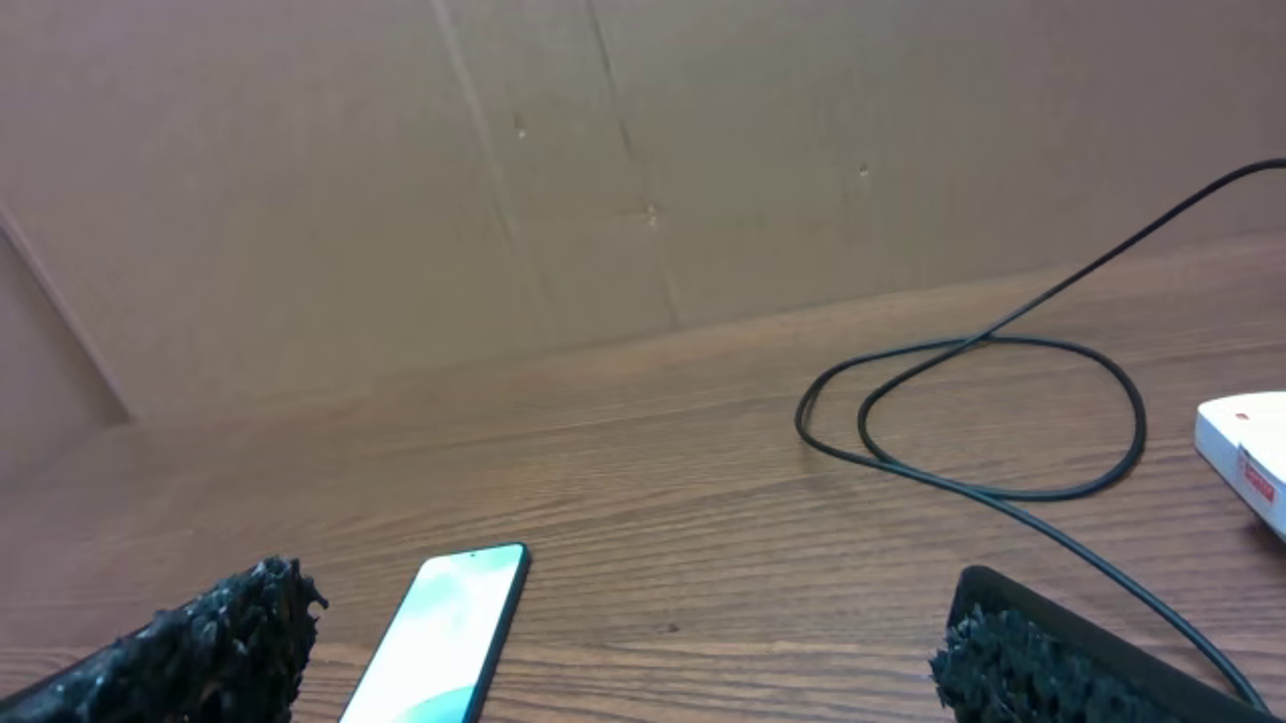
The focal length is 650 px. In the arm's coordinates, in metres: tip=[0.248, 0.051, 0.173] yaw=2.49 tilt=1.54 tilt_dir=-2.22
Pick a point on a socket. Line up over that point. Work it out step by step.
Socket: pixel (1246, 442)
Spot straight below the gripper: below the picture
Gap right in the picture: about 0.240 m
Gap up in the picture: about 0.178 m
Picture right, in the arm's axes = (cos(yaw), sin(yaw)) = (cos(2.49), sin(2.49)) = (-0.795, 0.606)
Picture up, in the arm's axes = (-sin(yaw), cos(yaw)) = (-0.606, -0.795)
Move = gap right * picture right + gap up * picture up = 0.240 * (-0.795, 0.606) + 0.178 * (-0.606, -0.795) = (-0.299, 0.004) m
Goal = tip + move = (0.248, 0.051) + (-0.299, 0.004) = (-0.051, 0.055) m
Distance to move = sqrt((-0.299)^2 + 0.004^2) = 0.299 m
Already lined up (within 0.02 m)? 0.299 >= 0.02, so no
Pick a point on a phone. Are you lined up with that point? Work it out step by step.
Phone: pixel (445, 633)
Spot straight below the gripper: below the picture
Gap right in the picture: about -0.163 m
Gap up in the picture: about 0.184 m
Picture right, in the arm's axes = (cos(yaw), sin(yaw)) = (cos(2.49), sin(2.49)) = (-0.795, 0.606)
Picture up, in the arm's axes = (-sin(yaw), cos(yaw)) = (-0.606, -0.795)
Move = gap right * picture right + gap up * picture up = -0.163 * (-0.795, 0.606) + 0.184 * (-0.606, -0.795) = (0.018, -0.245) m
Goal = tip + move = (0.248, 0.051) + (0.018, -0.245) = (0.266, -0.194) m
Distance to move = sqrt(0.018^2 + (-0.245)^2) = 0.246 m
Lined up (within 0.02 m)? 0.246 >= 0.02, so no
